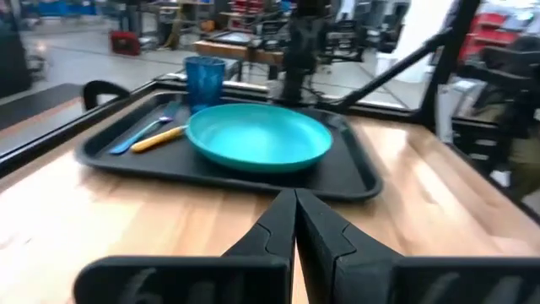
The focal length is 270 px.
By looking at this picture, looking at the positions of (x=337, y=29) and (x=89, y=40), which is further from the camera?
(x=89, y=40)

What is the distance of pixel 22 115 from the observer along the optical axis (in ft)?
7.993

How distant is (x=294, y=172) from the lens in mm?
432

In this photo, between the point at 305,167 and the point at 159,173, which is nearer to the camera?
the point at 159,173

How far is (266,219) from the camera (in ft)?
0.251

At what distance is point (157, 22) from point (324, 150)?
622.9 centimetres

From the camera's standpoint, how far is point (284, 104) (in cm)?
70.5

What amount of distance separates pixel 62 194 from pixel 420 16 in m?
5.728

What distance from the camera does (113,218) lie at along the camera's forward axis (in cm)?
30.5

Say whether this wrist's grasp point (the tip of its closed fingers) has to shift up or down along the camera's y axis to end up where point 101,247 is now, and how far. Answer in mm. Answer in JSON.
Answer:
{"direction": "down", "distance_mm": 73}

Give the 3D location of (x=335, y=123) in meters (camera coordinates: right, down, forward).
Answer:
(0.148, -0.071, 0.636)

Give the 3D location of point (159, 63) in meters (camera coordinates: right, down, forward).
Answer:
(-1.895, -1.532, 4.607)

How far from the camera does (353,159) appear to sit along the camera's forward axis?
49.8 centimetres

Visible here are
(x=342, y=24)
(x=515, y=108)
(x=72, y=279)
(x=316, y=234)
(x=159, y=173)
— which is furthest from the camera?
(x=515, y=108)

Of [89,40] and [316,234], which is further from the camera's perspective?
[89,40]

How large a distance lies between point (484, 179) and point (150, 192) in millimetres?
562

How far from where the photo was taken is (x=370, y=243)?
0.209 ft

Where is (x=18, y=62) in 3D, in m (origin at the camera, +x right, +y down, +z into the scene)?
(-2.682, -0.974, 2.861)

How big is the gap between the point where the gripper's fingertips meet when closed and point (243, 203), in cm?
25.3

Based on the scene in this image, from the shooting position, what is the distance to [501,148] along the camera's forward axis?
72.7 cm

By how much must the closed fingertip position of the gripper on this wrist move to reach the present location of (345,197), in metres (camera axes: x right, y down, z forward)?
(0.088, 0.038, 0.253)

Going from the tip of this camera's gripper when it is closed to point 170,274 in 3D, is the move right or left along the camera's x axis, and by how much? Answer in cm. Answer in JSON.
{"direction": "left", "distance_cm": 2.3}

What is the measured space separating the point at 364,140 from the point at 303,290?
0.403 m

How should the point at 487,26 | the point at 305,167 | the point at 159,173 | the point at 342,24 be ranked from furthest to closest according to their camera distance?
the point at 487,26 > the point at 342,24 > the point at 305,167 > the point at 159,173

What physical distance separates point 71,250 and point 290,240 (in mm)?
288

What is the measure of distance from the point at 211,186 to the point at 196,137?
4.67 inches

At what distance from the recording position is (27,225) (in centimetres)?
28.1
